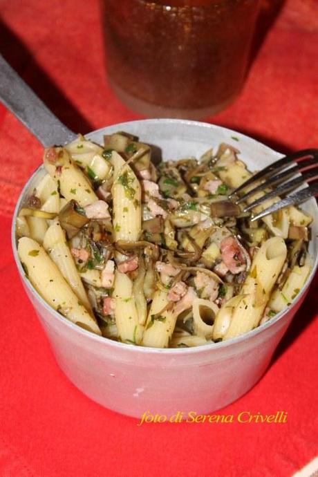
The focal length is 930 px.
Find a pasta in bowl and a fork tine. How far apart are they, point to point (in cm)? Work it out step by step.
Pasta in bowl: pixel (157, 244), depth ≈ 37.5 cm
Fork tine: pixel (269, 183), depth ≈ 39.1 cm
Gap across the image ≈ 5.3 cm
Depth gap = 39.1 - 37.5 = 1.6 cm
Total distance = √(gap across the image² + depth gap²) = √(5.3² + 1.6²) = 5.5 cm
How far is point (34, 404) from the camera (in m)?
0.378
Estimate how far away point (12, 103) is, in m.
0.407
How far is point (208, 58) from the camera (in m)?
0.482
